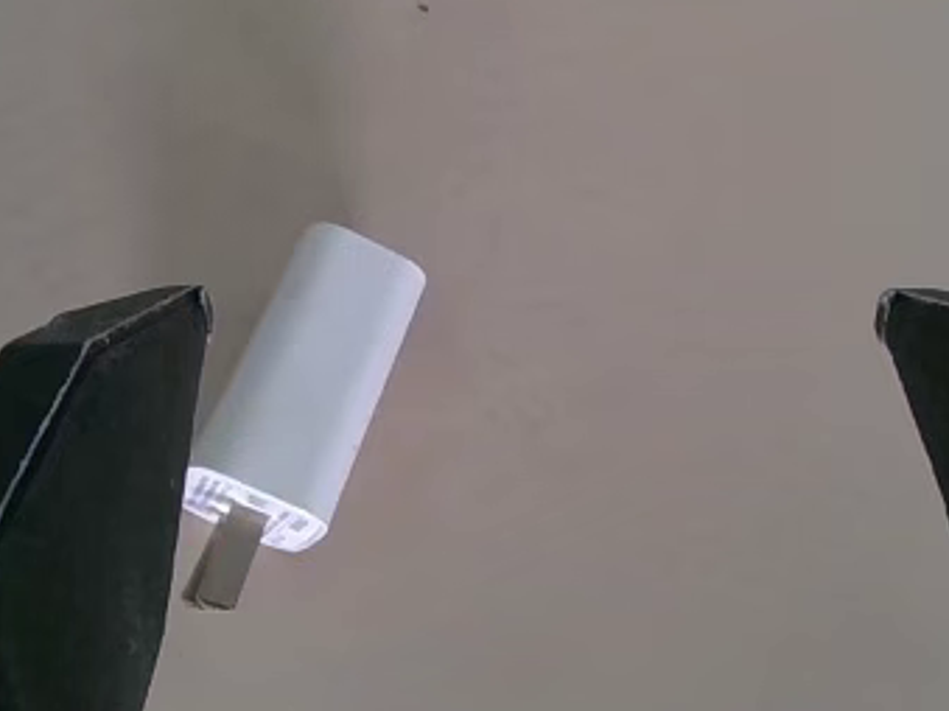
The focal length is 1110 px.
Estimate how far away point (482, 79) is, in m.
0.244
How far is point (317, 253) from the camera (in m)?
0.197
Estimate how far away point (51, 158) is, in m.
0.203
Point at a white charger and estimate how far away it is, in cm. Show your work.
Location: (278, 446)
Endpoints: (223, 398), (358, 453)
Apparent size = sqrt((358 - 223)^2 + (453 - 398)^2) = 146 px
True size: about 2.5 cm
Distance from the camera = focal length * true size / apparent size = 1110 * 2.5 / 146 = 19.0 cm
